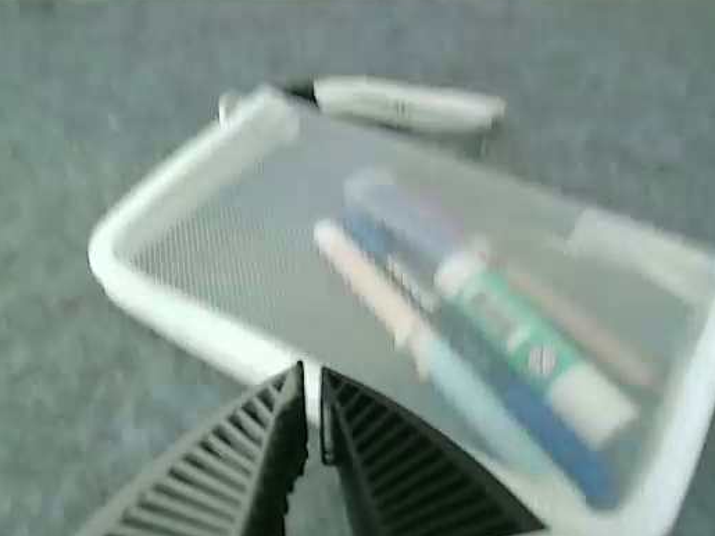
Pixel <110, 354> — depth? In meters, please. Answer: About 0.207 m from the camera.
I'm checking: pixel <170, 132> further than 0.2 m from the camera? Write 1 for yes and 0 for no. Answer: 1
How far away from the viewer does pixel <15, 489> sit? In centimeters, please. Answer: Approximately 17.9 cm.
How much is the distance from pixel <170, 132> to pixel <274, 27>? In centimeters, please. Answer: My estimate is 10.5 cm.
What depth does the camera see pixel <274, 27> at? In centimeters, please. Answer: I'd estimate 35.8 cm.
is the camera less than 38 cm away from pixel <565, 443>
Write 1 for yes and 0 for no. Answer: 1
